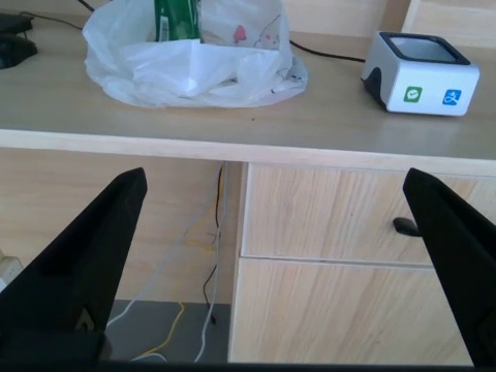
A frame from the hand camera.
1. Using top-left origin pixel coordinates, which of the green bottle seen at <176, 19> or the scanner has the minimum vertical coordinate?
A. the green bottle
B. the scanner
A
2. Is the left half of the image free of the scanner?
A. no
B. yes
B
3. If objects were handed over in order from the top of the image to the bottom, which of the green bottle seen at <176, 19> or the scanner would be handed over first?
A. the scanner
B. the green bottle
B
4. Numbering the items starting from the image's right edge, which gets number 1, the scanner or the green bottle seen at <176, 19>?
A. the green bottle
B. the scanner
B
